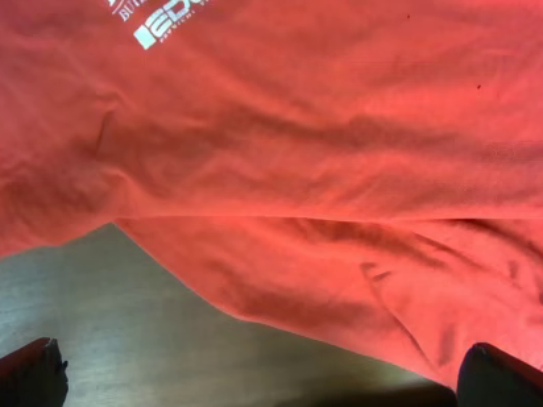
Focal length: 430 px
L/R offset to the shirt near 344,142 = Right: 6 cm
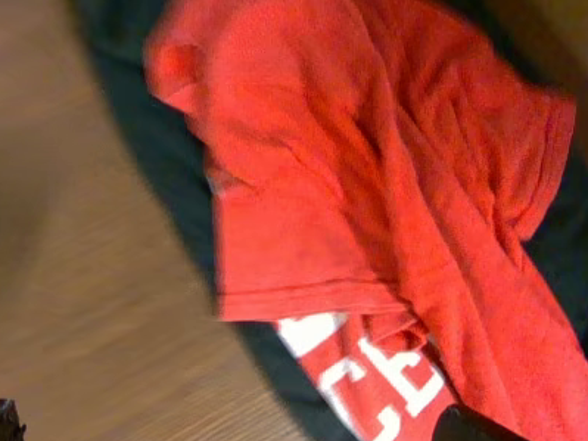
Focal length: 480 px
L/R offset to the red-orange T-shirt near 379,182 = Right: 9 cm
